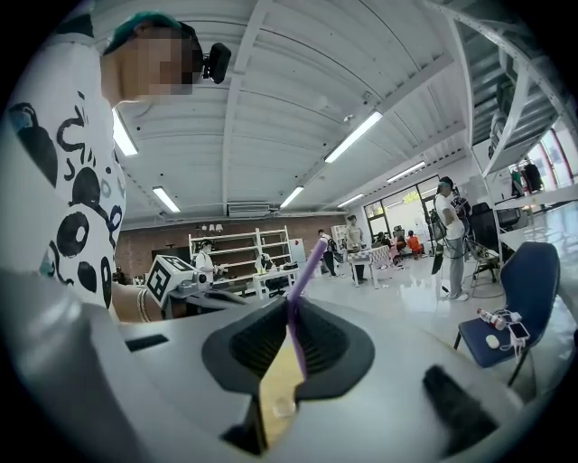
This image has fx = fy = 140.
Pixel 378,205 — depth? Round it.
5.0 m.
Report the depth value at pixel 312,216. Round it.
5.5 m.
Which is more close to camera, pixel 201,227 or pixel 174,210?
Pixel 174,210.
